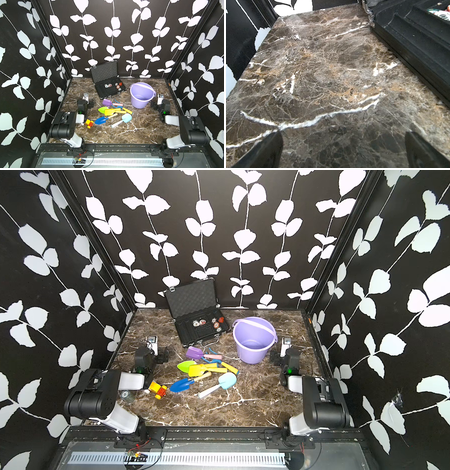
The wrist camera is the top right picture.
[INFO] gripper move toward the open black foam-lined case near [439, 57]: 14 cm to the right; 1 cm up; 11 cm forward
